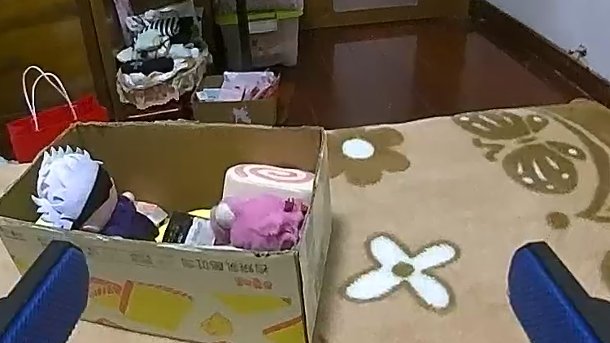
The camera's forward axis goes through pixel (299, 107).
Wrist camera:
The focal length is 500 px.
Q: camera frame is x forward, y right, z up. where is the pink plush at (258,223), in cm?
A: (29.5, -2.4, -7.3)
